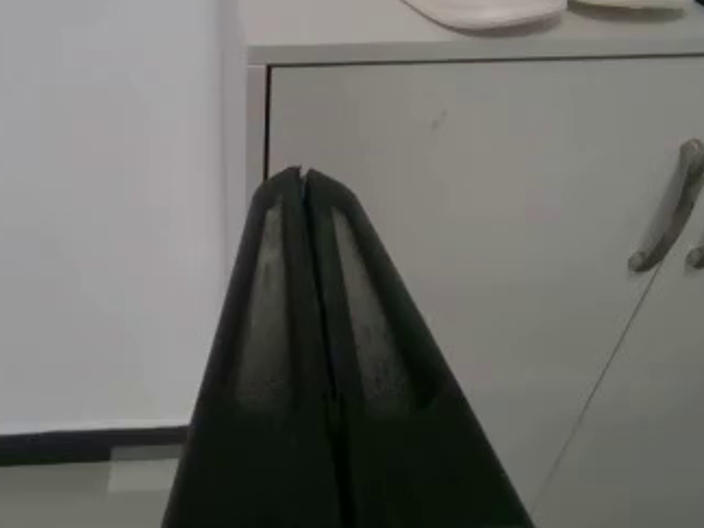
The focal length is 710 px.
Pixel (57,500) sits 30.4 in from the camera.
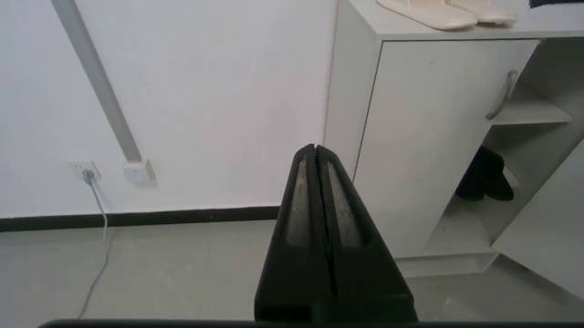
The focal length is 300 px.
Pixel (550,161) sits 22.7 in from the camera.
